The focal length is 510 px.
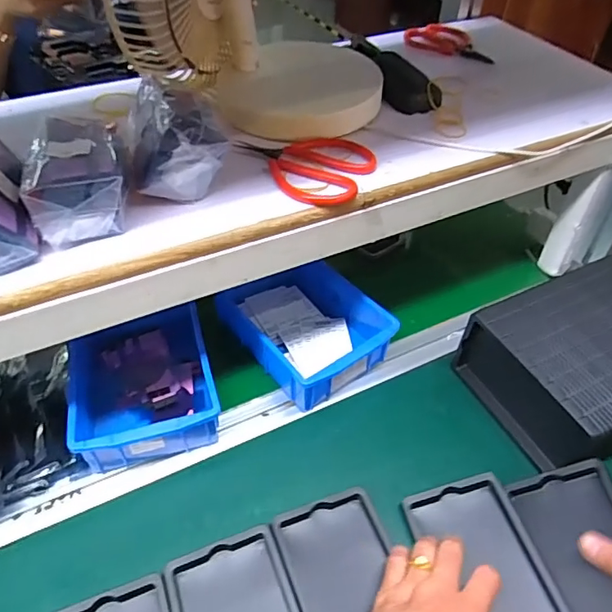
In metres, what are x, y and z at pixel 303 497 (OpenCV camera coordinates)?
(-0.003, 0.179, 0.482)

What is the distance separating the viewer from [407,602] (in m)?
0.376

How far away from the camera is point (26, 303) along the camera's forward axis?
0.346 meters

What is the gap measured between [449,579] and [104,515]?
305 millimetres

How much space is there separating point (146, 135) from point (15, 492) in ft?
1.087

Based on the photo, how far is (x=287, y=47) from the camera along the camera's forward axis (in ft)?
1.736

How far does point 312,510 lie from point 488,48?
589 millimetres

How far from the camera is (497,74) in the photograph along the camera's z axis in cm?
61.3

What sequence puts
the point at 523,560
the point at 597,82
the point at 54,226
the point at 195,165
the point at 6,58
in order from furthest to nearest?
the point at 6,58 → the point at 597,82 → the point at 523,560 → the point at 195,165 → the point at 54,226

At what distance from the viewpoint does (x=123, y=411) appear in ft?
1.716

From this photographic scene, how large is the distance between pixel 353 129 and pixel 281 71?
0.104 m

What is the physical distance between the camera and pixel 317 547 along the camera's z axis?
0.458 metres

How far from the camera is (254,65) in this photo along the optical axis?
1.707 feet

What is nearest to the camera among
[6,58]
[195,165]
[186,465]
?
[195,165]

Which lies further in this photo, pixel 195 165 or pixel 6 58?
pixel 6 58

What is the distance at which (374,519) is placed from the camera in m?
0.463

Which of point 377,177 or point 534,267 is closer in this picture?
point 377,177

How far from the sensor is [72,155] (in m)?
0.365

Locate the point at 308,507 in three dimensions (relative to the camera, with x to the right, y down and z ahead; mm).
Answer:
(2, 182, 463)

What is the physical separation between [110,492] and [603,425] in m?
0.447

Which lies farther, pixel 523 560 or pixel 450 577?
pixel 523 560

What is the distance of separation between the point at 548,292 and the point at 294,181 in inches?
11.76

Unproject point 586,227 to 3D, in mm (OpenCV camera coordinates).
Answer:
(348, -97, 638)
